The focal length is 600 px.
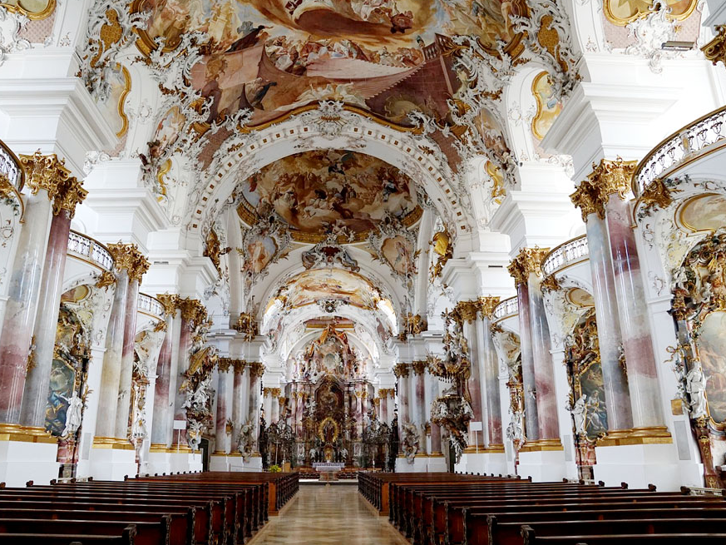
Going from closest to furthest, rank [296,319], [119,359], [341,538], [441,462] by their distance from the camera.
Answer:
1. [341,538]
2. [119,359]
3. [441,462]
4. [296,319]

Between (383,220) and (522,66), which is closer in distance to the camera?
(522,66)

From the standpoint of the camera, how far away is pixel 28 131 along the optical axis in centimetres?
997

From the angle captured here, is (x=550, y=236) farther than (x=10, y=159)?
Yes

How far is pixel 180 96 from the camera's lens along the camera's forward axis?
15154 millimetres

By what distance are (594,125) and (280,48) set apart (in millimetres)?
9090

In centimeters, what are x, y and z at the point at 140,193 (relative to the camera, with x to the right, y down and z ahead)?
(-528, -188, 1404)

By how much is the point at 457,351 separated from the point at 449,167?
568 cm

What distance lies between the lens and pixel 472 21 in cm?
1373

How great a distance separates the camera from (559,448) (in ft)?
42.6

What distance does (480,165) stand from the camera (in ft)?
58.7

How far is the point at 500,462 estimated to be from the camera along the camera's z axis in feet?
53.5

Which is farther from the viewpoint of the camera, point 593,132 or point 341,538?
point 593,132

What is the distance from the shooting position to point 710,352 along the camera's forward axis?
9165 mm

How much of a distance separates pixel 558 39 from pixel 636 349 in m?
5.93

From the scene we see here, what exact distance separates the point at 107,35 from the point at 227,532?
362 inches

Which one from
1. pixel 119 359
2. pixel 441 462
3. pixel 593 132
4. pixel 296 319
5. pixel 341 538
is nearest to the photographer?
pixel 341 538

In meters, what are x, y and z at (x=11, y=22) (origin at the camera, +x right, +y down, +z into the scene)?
(-6.20, -4.40, 10.35)

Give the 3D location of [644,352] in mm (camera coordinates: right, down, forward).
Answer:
(4314, 1226, 9317)

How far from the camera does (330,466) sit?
40.6 meters

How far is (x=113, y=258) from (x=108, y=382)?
2737 mm

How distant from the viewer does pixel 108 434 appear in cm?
1268

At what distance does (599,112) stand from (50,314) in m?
9.94
